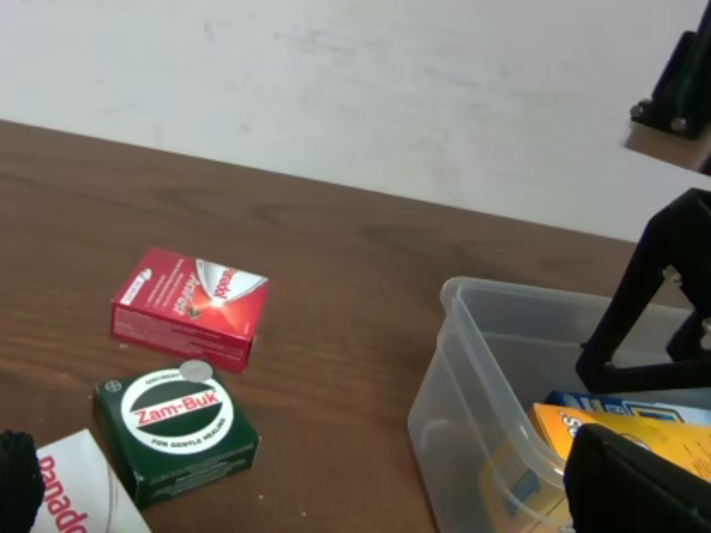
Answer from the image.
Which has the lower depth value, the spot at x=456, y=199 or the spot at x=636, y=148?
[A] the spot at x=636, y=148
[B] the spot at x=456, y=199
A

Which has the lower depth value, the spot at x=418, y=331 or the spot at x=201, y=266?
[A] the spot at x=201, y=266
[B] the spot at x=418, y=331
A

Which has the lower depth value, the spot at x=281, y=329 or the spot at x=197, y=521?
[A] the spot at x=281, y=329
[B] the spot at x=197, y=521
B

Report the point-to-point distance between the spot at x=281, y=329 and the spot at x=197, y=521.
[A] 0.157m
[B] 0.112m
A

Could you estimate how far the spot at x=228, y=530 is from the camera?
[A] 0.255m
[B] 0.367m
A

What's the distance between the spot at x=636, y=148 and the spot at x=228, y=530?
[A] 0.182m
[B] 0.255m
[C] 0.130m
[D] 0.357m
B

